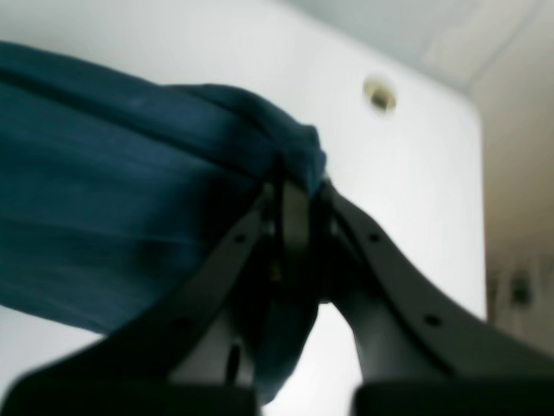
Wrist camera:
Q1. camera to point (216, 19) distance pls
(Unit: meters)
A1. 0.465 m from the camera.

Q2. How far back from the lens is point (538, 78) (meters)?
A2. 0.535 m, roughly.

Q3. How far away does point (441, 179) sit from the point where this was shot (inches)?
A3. About 20.2 in.

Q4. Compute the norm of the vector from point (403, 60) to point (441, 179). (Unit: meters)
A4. Around 0.234 m.

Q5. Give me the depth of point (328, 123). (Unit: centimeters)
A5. Roughly 47.4 cm from the viewpoint.

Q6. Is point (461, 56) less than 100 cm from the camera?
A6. yes

